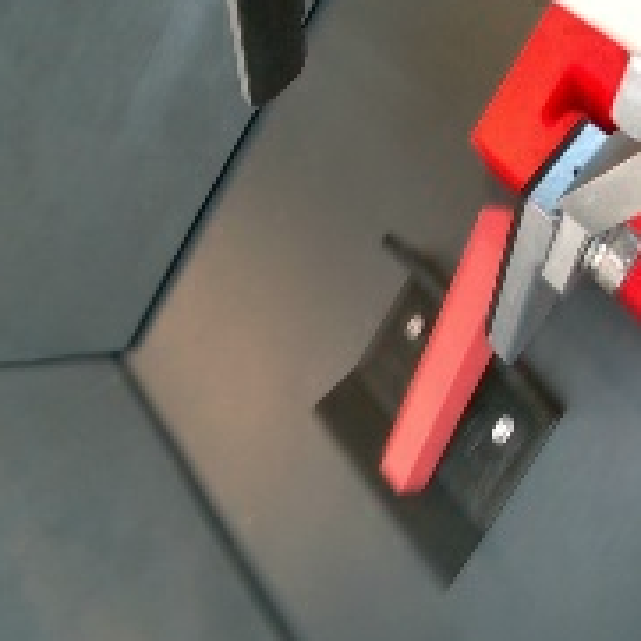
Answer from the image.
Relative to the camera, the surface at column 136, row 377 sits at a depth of 19.6 inches.
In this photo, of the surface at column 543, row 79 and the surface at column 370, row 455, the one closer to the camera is the surface at column 543, row 79.
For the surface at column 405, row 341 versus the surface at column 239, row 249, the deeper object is the surface at column 239, row 249.
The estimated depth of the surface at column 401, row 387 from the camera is 14.8 inches.
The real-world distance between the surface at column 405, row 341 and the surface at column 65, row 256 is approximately 11.3 inches.
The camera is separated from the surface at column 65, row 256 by 18.3 inches.
